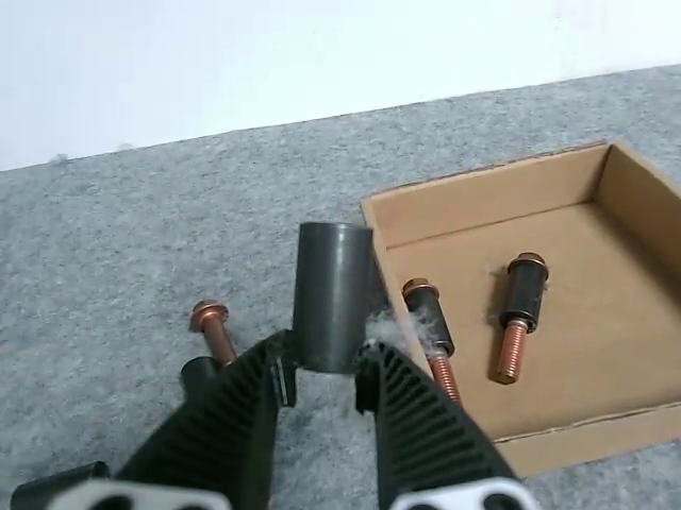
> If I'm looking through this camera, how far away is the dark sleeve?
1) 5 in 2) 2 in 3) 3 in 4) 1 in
1)
